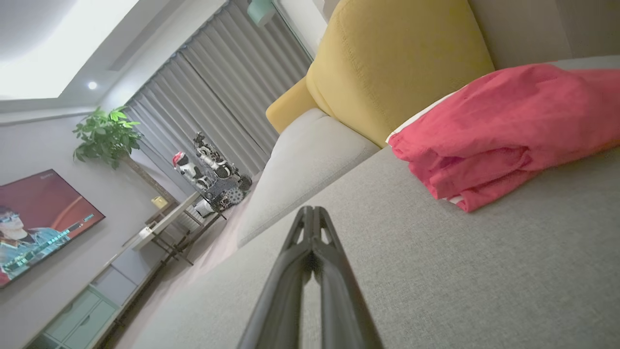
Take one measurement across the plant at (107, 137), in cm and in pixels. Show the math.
Physical span ≈ 62.5 cm
Endpoints: (107, 113), (108, 163)
Span in pixels = √((108 − 107)² + (163 − 113)²) = 50 px
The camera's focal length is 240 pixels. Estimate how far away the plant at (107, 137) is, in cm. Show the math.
Distance = focal length × physical span / span in pixels = 240 × 62.5 / 50 = 300.0 cm
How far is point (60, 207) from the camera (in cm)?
221.4
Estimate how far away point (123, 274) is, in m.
2.131
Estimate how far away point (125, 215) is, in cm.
282.7
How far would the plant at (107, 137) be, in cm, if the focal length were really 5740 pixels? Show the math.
Distance = focal length × physical span / span in pixels = 5740 × 62.5 / 50 = 7175.0 cm
